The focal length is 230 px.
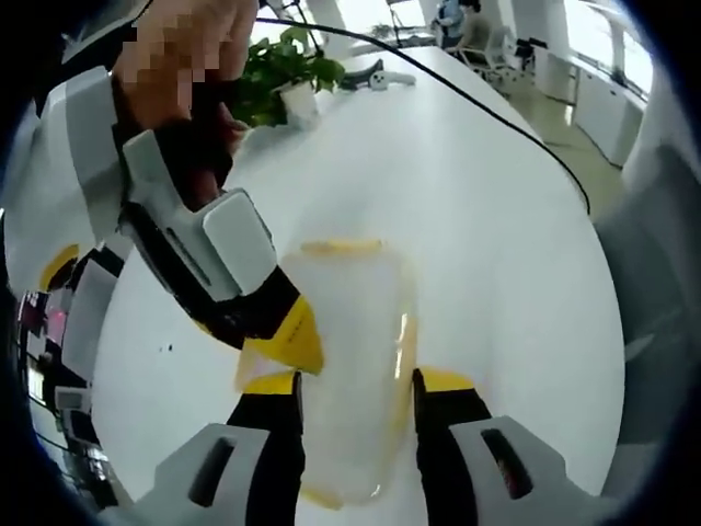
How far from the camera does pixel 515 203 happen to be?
227 millimetres

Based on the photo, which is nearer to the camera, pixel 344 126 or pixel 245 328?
pixel 245 328

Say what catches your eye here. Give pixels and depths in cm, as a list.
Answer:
- yellow latch (340, 248): 26.2 cm
- white round tabletop (482, 186): 25.3 cm

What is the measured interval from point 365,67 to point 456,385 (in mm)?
848

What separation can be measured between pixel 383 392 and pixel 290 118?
1.865ft

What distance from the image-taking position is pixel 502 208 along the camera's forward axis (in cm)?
22.9

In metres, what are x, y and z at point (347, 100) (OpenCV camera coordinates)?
(-0.025, -0.461, 0.539)

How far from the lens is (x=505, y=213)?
0.225 metres

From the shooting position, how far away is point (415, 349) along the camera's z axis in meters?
0.184

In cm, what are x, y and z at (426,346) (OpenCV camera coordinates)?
(5.9, 7.0, 18.3)

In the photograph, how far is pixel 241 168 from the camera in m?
0.482

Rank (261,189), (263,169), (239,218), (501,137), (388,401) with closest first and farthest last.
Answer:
(239,218), (388,401), (501,137), (261,189), (263,169)

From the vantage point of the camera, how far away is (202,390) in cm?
21.1

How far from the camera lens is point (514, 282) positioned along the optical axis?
0.606 ft

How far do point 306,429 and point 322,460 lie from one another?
35 millimetres

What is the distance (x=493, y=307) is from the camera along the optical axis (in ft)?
0.593

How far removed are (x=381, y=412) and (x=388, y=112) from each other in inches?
20.76

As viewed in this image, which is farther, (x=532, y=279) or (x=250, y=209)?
(x=532, y=279)
